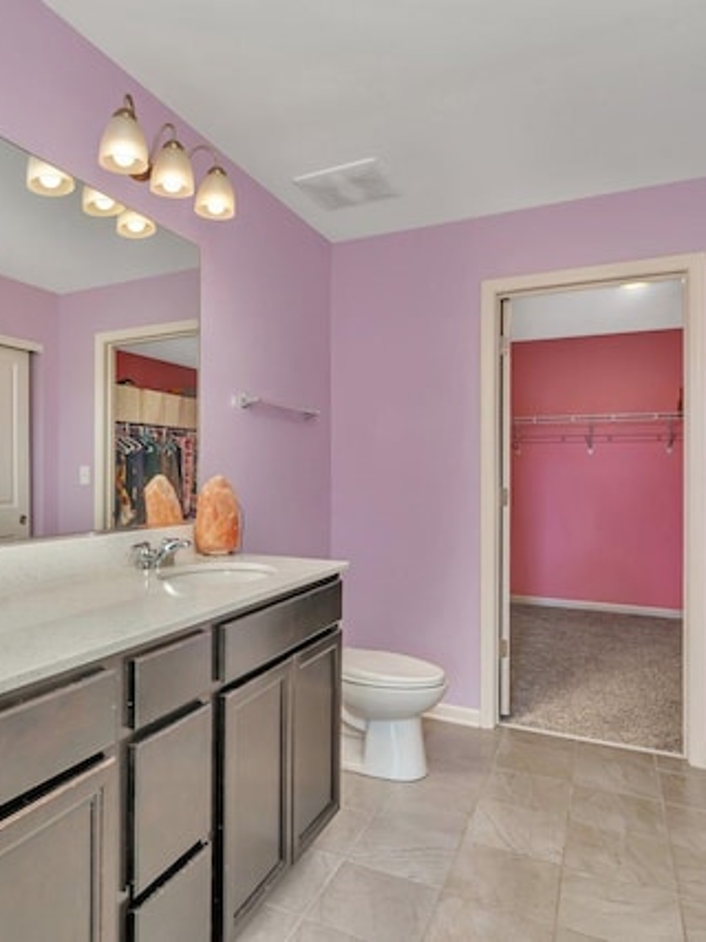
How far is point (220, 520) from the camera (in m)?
2.19
